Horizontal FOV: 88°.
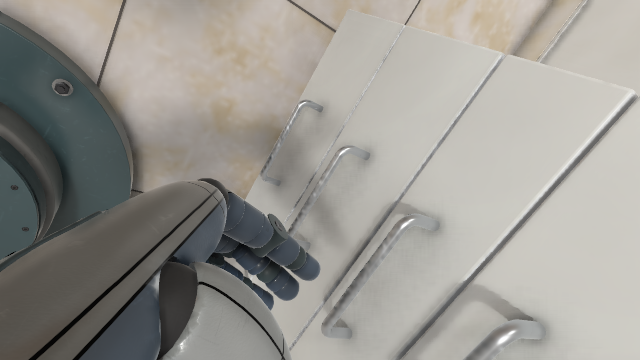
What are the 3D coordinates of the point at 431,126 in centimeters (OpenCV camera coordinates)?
(10.7, -5.1, 31.9)

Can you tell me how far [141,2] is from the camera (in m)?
0.518

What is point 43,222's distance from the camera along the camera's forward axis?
1.739 ft

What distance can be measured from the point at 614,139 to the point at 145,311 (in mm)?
256

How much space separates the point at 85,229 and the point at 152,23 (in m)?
0.576

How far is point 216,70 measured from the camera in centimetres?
60.7

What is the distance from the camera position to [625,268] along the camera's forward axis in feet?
0.589

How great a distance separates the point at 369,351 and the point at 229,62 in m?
0.525

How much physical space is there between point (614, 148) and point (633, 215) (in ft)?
0.136

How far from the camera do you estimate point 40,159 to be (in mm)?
502

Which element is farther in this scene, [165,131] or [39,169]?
[165,131]

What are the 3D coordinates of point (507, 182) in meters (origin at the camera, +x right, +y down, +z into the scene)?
(0.138, 0.002, 0.245)

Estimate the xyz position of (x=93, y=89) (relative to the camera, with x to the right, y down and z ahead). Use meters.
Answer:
(-0.364, -0.145, 0.533)

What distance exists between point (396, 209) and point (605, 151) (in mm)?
164

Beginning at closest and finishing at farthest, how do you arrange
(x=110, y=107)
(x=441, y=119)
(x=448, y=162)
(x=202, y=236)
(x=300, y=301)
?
(x=202, y=236)
(x=448, y=162)
(x=441, y=119)
(x=300, y=301)
(x=110, y=107)

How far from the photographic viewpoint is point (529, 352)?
0.204 meters

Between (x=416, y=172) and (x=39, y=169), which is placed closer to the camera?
(x=416, y=172)

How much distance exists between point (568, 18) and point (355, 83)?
0.624 metres

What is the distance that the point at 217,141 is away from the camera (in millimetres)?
679

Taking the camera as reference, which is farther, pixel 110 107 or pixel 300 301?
pixel 110 107

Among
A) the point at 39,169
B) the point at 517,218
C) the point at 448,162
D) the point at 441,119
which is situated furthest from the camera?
the point at 39,169

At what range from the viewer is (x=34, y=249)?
0.068 meters

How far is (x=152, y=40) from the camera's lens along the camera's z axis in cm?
54.9
